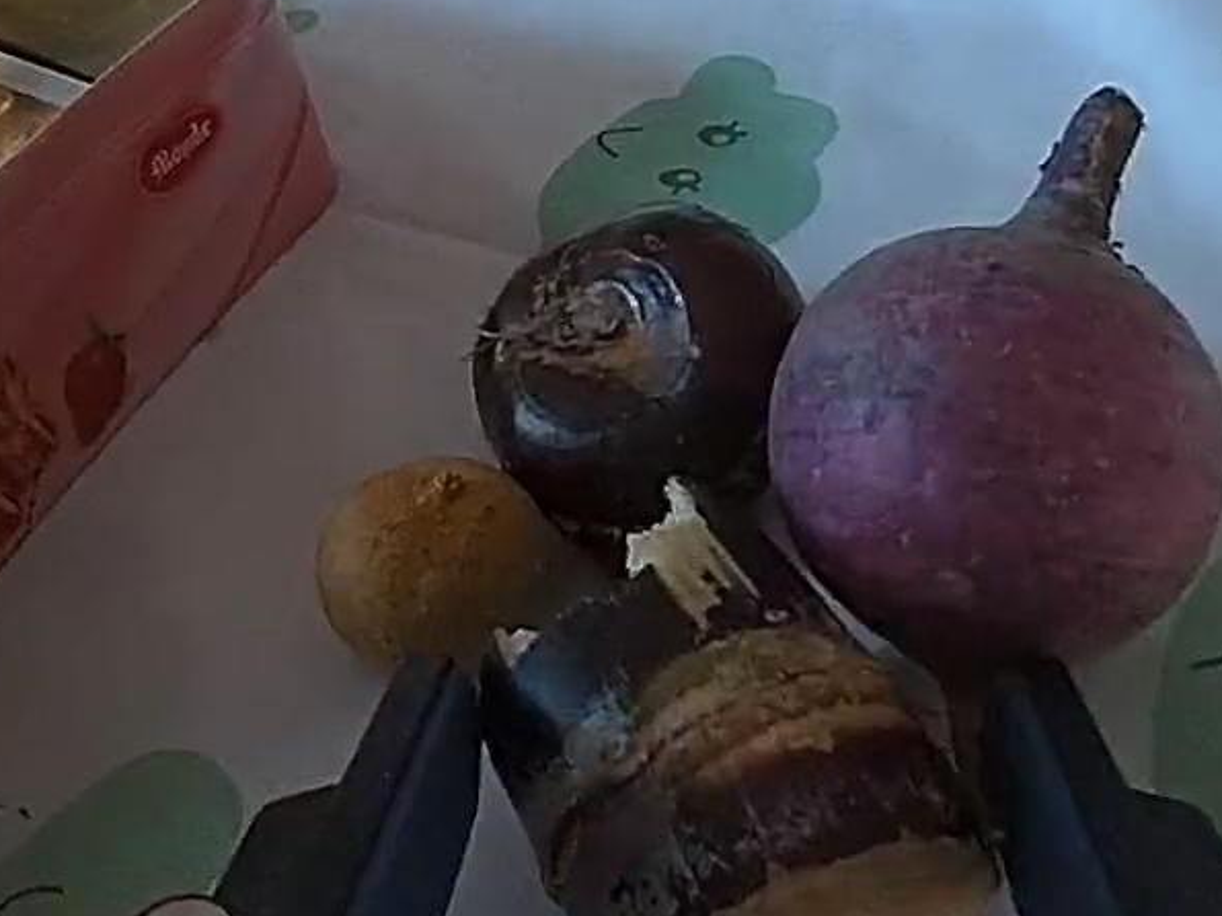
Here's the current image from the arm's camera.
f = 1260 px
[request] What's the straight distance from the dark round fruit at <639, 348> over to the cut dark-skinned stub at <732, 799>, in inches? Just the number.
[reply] 2.5
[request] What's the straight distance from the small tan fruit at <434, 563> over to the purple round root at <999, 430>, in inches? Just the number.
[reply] 2.5
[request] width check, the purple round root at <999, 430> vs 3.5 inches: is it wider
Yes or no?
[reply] no
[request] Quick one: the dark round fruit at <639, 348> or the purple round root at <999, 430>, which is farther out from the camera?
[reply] dark round fruit
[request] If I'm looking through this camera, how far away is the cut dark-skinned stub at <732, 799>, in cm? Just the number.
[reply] 9.8
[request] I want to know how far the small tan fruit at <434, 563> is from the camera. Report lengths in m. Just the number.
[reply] 0.136
